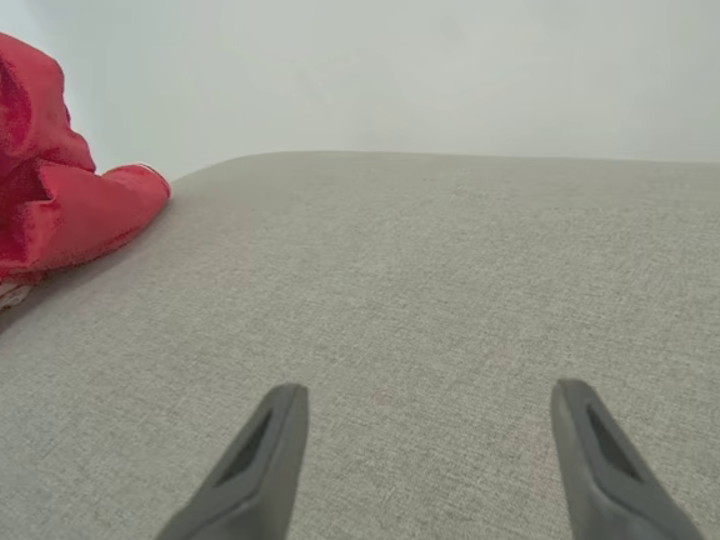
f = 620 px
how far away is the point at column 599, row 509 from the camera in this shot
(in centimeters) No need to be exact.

8 centimeters

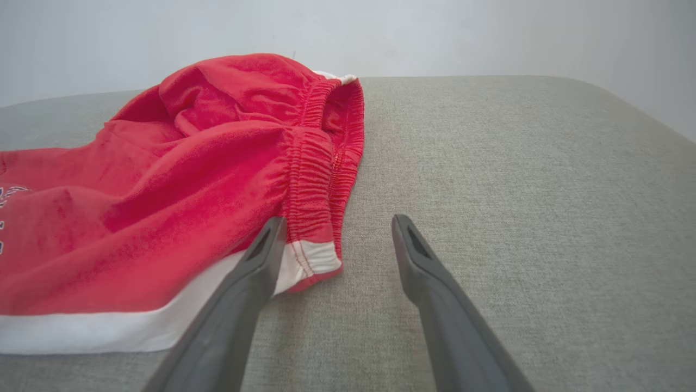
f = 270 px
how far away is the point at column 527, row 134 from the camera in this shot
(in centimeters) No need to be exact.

23 centimeters

